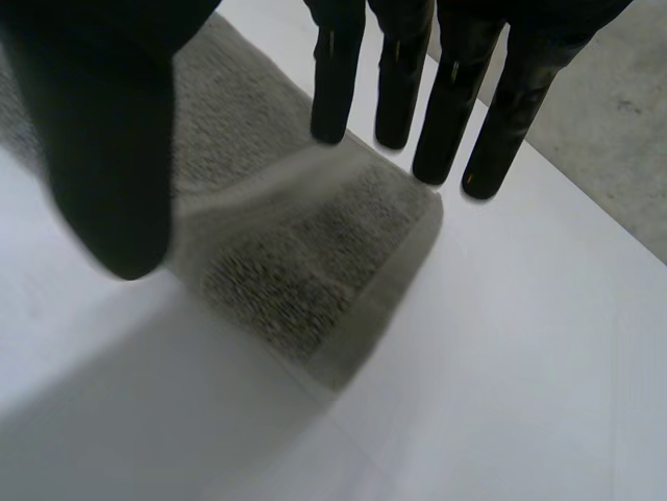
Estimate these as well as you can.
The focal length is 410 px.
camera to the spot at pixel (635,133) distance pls 51.3 centimeters
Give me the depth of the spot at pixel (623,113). 51.1 centimeters
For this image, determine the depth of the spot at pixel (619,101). 50.9 centimeters
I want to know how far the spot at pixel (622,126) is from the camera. 51.8 centimeters
